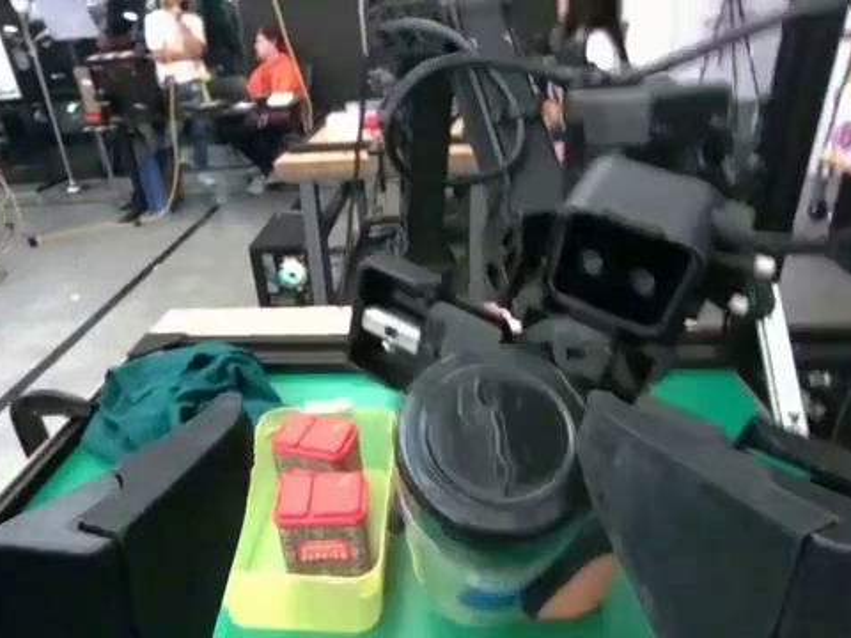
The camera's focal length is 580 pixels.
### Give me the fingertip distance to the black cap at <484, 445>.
It measures 0.023 m.

